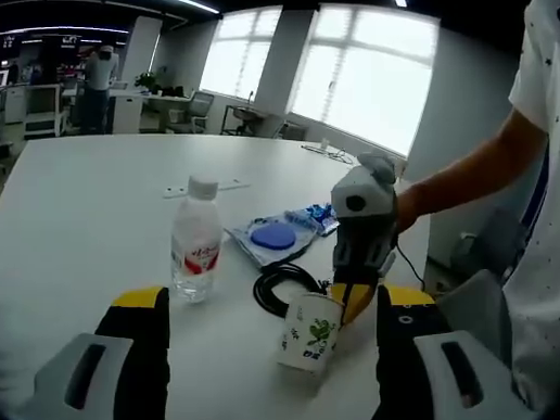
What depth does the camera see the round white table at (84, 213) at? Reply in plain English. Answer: The round white table at (84, 213) is at a depth of 336 millimetres.
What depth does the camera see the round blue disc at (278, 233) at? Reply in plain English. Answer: The round blue disc at (278, 233) is at a depth of 495 millimetres.
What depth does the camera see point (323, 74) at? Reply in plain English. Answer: Point (323, 74) is at a depth of 2586 millimetres.
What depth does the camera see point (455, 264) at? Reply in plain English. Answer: Point (455, 264) is at a depth of 1504 millimetres.
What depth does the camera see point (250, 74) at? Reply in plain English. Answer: Point (250, 74) is at a depth of 3281 millimetres.
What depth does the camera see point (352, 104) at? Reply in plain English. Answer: Point (352, 104) is at a depth of 2469 millimetres.
